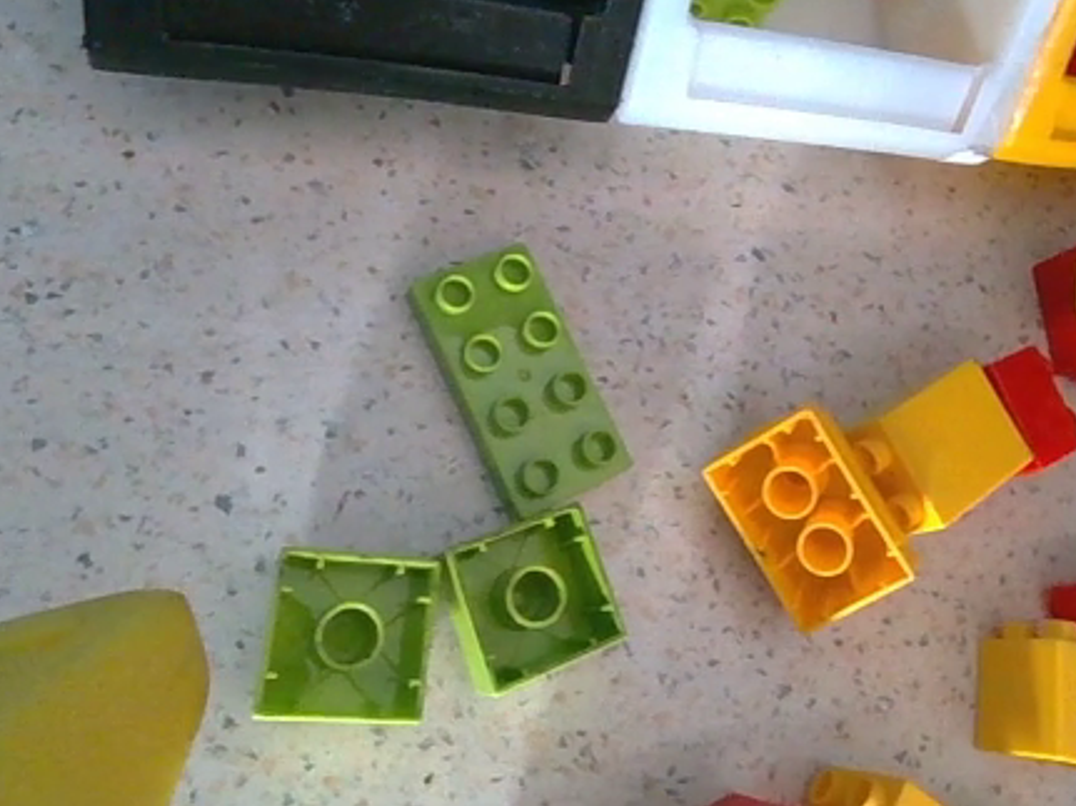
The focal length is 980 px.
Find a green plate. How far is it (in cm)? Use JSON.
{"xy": [520, 375], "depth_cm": 23.6}
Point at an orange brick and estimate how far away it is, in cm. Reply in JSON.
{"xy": [812, 517], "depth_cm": 24.2}
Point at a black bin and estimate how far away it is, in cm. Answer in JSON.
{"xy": [365, 31], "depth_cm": 22.2}
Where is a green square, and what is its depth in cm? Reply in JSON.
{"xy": [530, 597], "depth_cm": 21.3}
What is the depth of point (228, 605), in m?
0.205
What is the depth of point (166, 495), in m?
0.208
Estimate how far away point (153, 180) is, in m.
0.228
